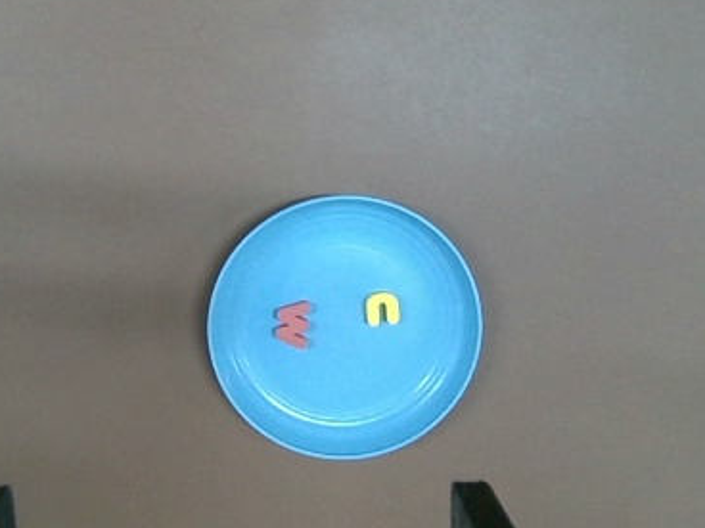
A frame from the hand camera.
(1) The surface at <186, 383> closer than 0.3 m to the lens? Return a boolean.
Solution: False
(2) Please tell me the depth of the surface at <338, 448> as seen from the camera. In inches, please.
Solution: 22.1
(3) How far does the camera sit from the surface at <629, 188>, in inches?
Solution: 22.0
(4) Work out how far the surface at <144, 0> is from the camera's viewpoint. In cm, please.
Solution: 50.2
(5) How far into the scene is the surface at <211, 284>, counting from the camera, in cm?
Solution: 54.7
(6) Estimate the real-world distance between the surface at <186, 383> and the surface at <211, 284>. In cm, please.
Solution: 8.1
